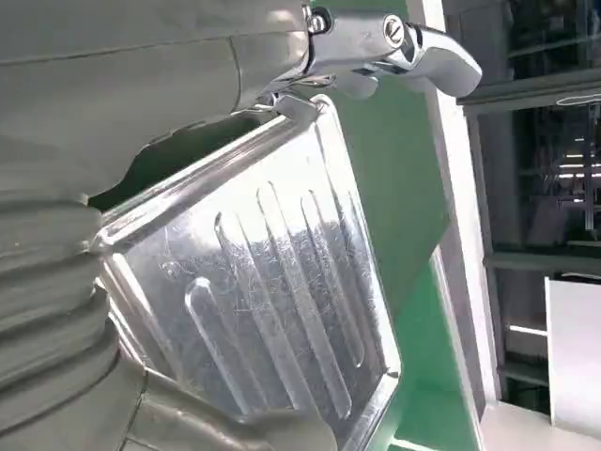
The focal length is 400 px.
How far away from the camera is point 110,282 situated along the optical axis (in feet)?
0.66

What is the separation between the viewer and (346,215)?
363 millimetres

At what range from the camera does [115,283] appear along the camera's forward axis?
20.3cm

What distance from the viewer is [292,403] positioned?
325 millimetres
